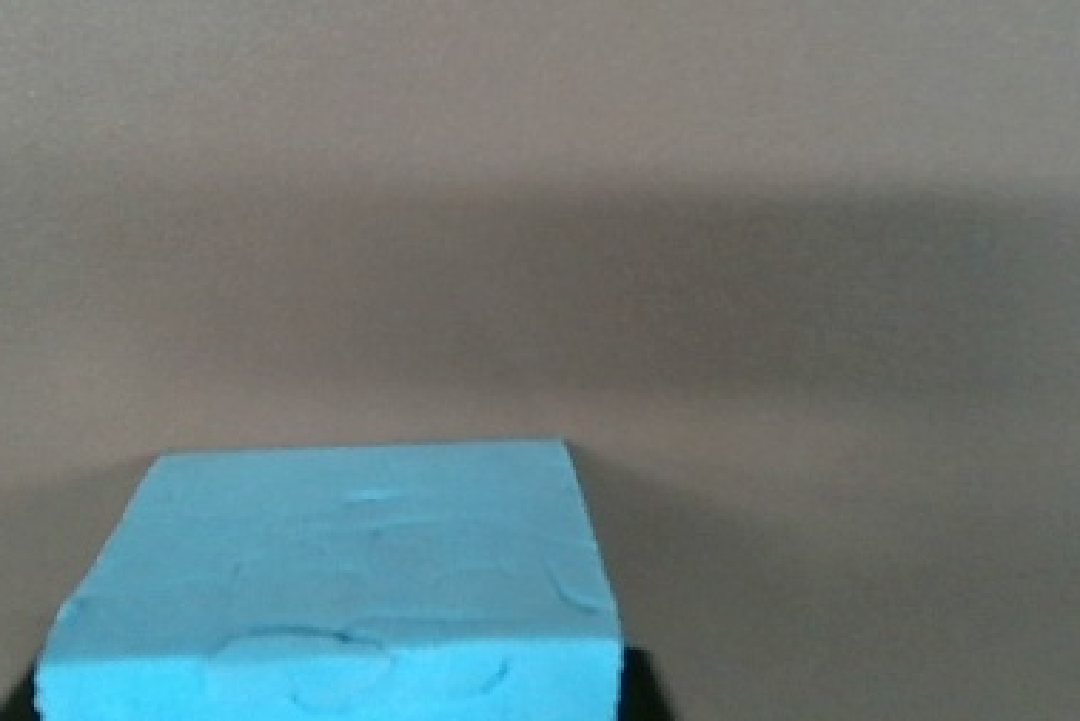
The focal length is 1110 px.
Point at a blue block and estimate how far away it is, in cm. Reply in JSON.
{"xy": [329, 668], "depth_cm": 11.4}
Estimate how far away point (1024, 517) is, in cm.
17.0
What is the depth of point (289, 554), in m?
0.136
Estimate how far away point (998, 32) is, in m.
0.154
